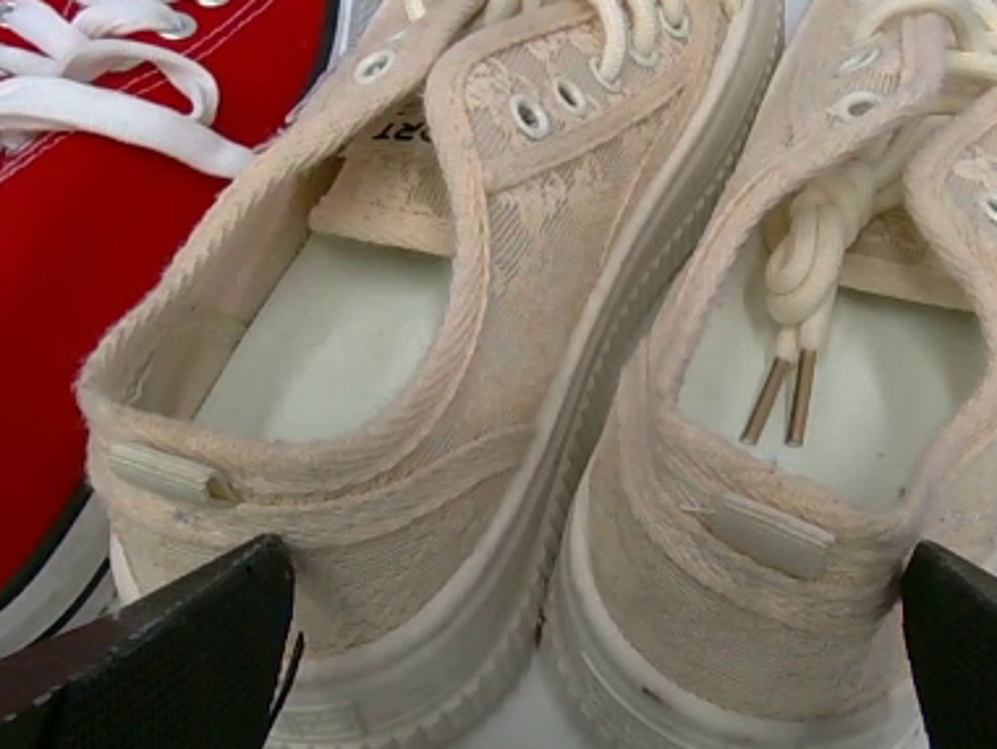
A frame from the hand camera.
Sideways adjustment for the red shoe at <24, 187>?
left: 110 millimeters
How far does the hand have to reach forward to get level with the red shoe at <24, 187>?
81 millimeters
